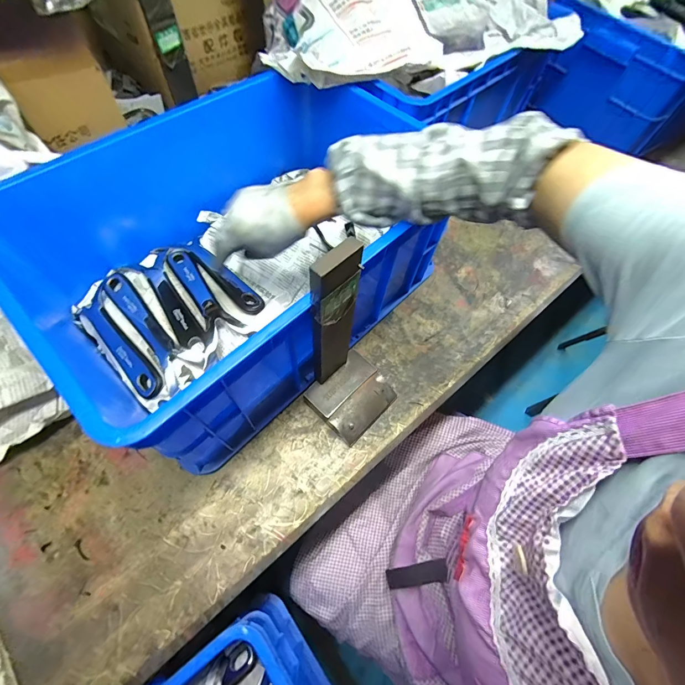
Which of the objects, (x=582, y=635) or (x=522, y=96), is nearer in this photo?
(x=582, y=635)

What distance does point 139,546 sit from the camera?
15.39 inches

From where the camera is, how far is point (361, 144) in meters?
0.32

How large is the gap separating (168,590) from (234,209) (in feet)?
1.39

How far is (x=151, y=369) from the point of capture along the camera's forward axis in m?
0.42

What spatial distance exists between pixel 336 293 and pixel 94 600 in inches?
16.52

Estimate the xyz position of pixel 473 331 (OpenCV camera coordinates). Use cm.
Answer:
(21.4, -1.9, 55.6)

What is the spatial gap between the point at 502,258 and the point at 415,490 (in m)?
0.45

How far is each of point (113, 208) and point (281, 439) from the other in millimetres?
421

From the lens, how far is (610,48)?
27.49 inches

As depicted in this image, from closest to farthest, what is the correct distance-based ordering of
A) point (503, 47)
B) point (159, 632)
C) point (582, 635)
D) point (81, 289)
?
1. point (582, 635)
2. point (159, 632)
3. point (81, 289)
4. point (503, 47)

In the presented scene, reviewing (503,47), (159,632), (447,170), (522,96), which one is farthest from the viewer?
(522,96)

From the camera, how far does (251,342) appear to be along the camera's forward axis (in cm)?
29.3

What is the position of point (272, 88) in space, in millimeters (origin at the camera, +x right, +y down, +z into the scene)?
(-106, -384, 514)

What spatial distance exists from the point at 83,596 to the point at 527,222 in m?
0.62

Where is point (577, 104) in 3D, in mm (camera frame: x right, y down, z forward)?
(520, -527, 753)

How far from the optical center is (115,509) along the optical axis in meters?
0.41

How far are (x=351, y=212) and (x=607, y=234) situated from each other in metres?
0.21

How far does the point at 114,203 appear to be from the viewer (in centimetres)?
50.4

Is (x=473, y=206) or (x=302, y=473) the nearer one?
(x=473, y=206)

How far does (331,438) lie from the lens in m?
0.46

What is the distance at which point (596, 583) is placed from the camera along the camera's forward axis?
0.20 metres

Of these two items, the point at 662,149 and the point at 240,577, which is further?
the point at 662,149
